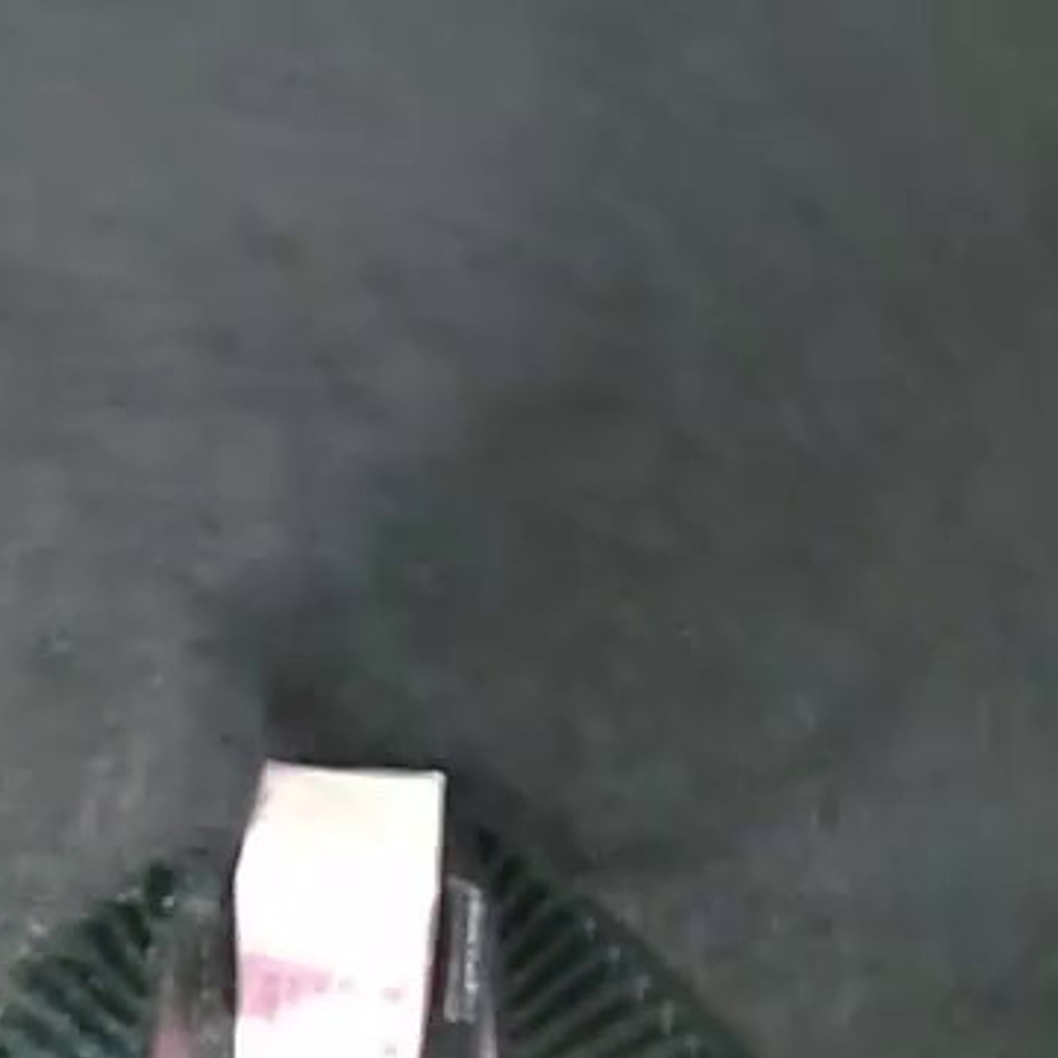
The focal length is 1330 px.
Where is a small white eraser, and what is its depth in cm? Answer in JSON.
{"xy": [327, 1030], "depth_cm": 11.7}
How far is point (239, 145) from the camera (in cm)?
9.7
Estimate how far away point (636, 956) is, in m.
0.108
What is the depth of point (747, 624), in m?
0.114
